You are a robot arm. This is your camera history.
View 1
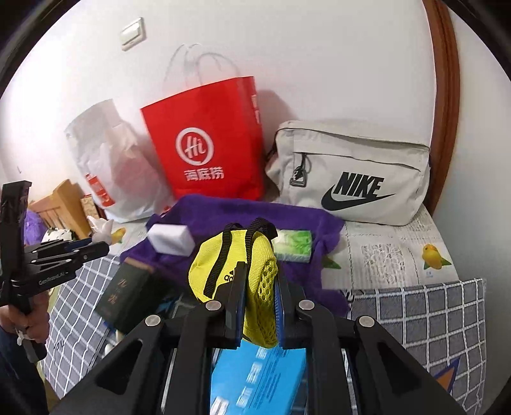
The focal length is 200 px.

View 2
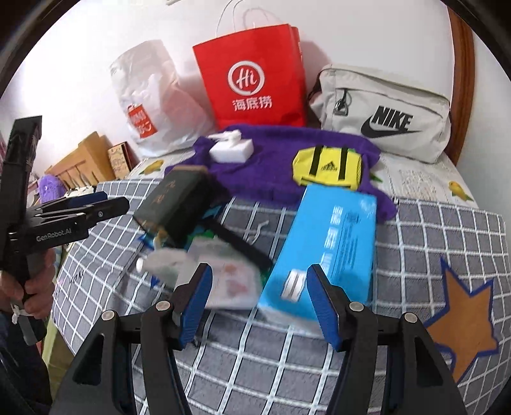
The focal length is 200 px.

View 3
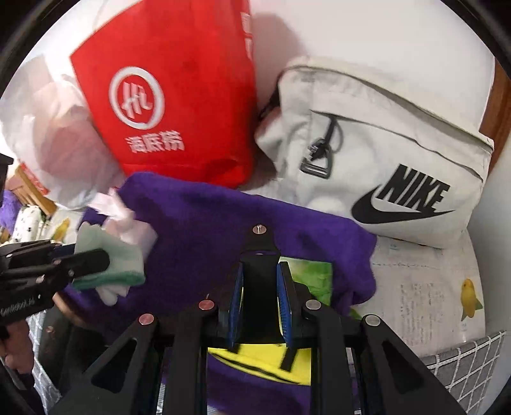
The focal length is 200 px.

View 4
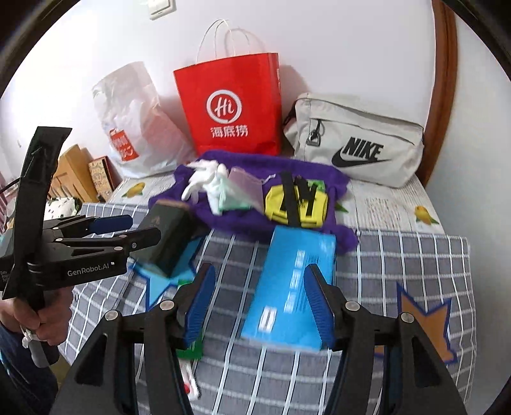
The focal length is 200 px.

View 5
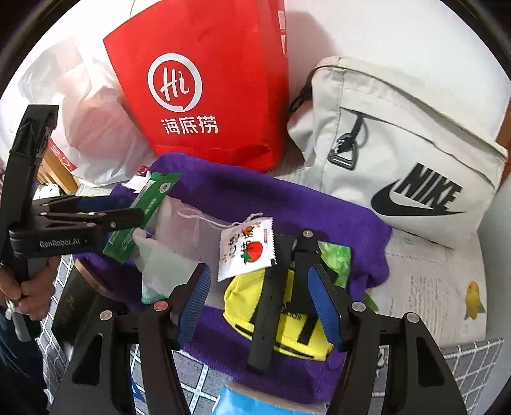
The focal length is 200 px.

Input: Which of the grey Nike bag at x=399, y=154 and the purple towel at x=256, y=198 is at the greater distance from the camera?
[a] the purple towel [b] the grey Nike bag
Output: a
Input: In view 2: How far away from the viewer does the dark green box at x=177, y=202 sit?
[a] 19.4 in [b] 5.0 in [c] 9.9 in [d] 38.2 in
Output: c
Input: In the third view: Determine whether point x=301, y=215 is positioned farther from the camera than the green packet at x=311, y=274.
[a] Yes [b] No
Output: a
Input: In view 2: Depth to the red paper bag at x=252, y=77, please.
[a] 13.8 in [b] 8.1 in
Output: a
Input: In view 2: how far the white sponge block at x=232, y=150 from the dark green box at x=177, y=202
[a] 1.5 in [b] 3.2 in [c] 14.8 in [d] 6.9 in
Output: d
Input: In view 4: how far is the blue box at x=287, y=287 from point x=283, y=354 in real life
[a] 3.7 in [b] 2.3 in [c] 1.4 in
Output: a
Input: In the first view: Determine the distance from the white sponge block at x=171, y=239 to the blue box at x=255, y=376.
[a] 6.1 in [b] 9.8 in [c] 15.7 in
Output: b
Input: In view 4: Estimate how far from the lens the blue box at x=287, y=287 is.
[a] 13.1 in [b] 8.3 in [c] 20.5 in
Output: b
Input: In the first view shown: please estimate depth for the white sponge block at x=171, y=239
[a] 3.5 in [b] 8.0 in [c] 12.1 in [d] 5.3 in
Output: c
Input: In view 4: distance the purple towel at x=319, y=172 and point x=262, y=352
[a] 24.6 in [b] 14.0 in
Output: b
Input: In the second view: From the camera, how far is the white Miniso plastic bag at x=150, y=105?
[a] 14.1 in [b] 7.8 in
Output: a
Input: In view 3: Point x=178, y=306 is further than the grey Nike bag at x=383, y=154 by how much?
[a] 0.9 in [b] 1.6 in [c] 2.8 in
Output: a
